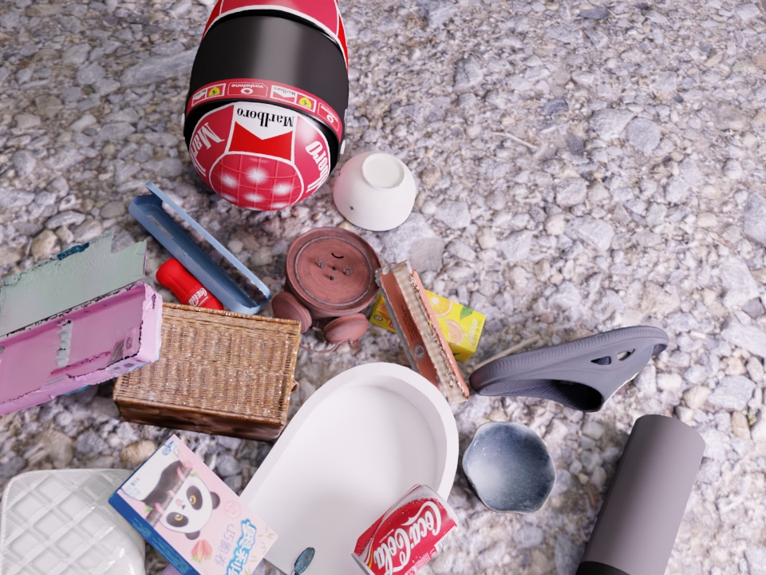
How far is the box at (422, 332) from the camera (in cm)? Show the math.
Endpoints: (391, 265), (453, 404)
Actual span ≈ 18.1 cm
Span in pixels = √((453 - 391)² + (404 - 265)²) = 152 px
Focal length ≈ 730 px
Depth = focal length × actual span / span in pixels = 730 × 18.1 / 152 = 86.9 cm
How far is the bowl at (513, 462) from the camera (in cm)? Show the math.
Endpoints: (462, 468), (555, 468)
Actual span ≈ 10.7 cm
Span in pixels = 555 - 462 = 93 px
Depth = focal length × actual span / span in pixels = 730 × 10.7 / 93 = 84.0 cm
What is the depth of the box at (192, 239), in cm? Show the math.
Endpoints: (137, 196), (260, 310)
Actual span ≈ 20.4 cm
Span in pixels = √((260 - 137)² + (310 - 196)²) = 168 px
Depth = focal length × actual span / span in pixels = 730 × 20.4 / 168 = 88.6 cm
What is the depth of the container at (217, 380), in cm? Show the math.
Endpoints: (117, 378), (289, 403)
Actual span ≈ 19.0 cm
Span in pixels = √((289 - 117)² + (403 - 378)²) = 174 px
Depth = focal length × actual span / span in pixels = 730 × 19.0 / 174 = 79.7 cm
